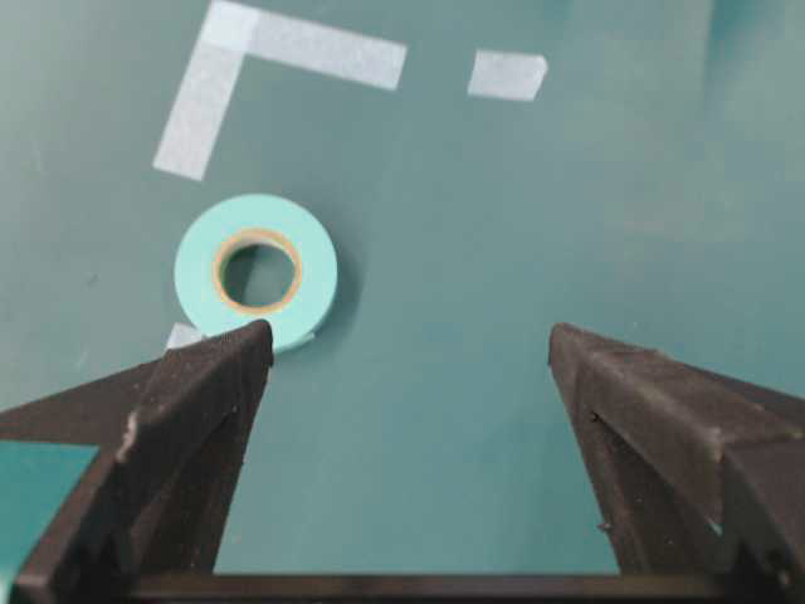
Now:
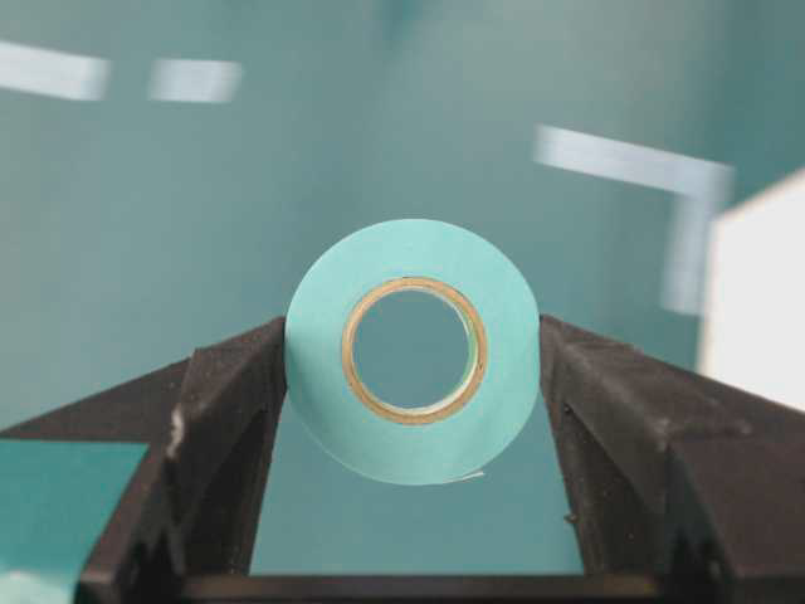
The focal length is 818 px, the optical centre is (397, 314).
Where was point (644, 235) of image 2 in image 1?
out of view
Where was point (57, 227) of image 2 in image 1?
[355, 223]
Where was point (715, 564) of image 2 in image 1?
on the gripper
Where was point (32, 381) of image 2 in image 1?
[313, 393]
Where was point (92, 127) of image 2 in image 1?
[402, 117]
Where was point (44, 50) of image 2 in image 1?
[358, 31]
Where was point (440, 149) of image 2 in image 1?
[791, 172]
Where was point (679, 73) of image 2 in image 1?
out of view
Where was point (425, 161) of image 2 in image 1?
[773, 185]
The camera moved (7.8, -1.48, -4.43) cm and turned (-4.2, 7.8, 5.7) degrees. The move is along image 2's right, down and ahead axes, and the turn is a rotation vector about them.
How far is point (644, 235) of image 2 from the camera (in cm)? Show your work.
In image 1: out of view, so can't triangulate
Depth by eye ≈ 37.1 cm
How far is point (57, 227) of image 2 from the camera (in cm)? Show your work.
In image 1: (355, 223)
Lens distortion: small
Without the rotation = (355, 223) rotated by (4.2, -7.8, -5.7) degrees = (229, 170)
Parallax in x = 229 − 57 = 172 px
Pixels from centre = 229 − 397 = -168 px
Depth = (focal length × move right − pixels from centre × move ahead) / parallax = (818 × 7.8 − (-168) × (-4.43)) / 172 = (6380.4 − 744.24) / 172 = 5636.16 / 172 = 32.8 cm
